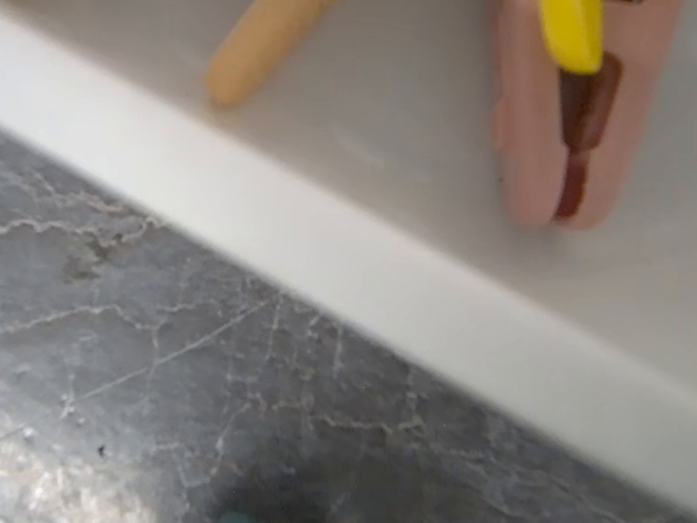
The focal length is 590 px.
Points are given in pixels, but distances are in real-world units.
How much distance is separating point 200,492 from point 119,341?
0.028 metres

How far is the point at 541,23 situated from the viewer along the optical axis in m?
0.081

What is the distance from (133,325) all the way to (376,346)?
41 mm

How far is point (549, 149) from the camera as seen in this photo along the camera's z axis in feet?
0.281

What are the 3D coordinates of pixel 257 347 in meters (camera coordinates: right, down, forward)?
(-0.016, 0.013, 0.099)

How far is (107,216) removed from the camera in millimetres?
96

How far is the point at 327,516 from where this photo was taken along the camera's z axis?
0.330 feet

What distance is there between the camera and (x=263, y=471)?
100mm

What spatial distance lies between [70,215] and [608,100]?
8.3 centimetres

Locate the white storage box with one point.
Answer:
(131,133)

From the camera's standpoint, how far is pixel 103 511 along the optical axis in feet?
0.320

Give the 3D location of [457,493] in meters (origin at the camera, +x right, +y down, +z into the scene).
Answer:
(0.017, 0.035, 0.102)

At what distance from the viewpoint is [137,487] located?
98mm

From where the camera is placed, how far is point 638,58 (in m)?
0.085

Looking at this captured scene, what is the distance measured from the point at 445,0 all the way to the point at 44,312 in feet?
0.267
